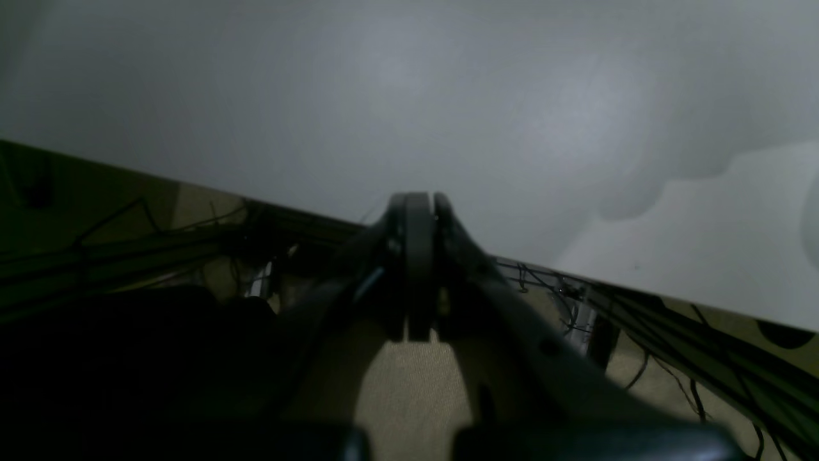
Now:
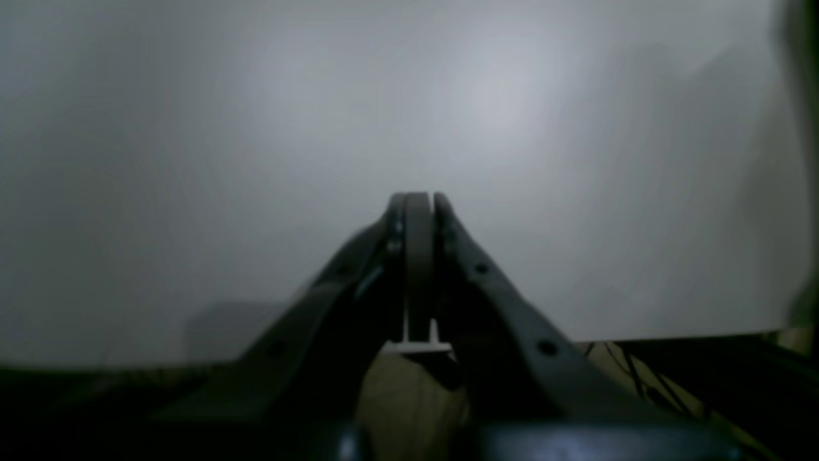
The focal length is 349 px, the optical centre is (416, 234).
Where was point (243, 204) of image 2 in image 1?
[526, 116]
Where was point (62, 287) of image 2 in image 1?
[348, 150]
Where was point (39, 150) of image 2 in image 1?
[366, 28]
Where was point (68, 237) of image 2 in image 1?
[367, 108]
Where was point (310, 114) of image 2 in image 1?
[611, 51]
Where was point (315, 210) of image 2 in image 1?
[589, 137]
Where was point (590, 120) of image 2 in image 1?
out of view
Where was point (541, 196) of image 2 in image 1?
[803, 176]
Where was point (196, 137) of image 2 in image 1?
[504, 47]
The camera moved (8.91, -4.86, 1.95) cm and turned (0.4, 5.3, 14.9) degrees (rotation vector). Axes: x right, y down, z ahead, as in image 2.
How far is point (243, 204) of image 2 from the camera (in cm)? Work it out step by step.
Same point in image 1: (526, 116)
Lens distortion: small
Corrected for the turn = (526, 116) rotated by (-0.4, -5.3, -14.9) degrees = (459, 101)
Shift in x = 459 - 243 = 216 px
Pixels from centre = 459 - 416 = 43 px
Depth = (focal length · move right - pixels from centre · move ahead) / shift = (349 · 8.91 - 43 · 1.95) / 216 = (3109.59 - 83.85) / 216 = 3025.74 / 216 = 14.0 cm
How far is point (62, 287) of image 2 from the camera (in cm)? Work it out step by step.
Same point in image 1: (348, 150)
Lens distortion: small
Corrected for the turn = (348, 150) rotated by (-0.4, -5.3, -14.9) degrees = (295, 175)
Shift in x = 295 - 62 = 233 px
Pixels from centre = 295 - 416 = -121 px
Depth = (focal length · move right - pixels from centre · move ahead) / shift = (349 · 8.91 - (-121) · 1.95) / 233 = (3109.59 - (-235.95)) / 233 = 3345.54 / 233 = 14.4 cm
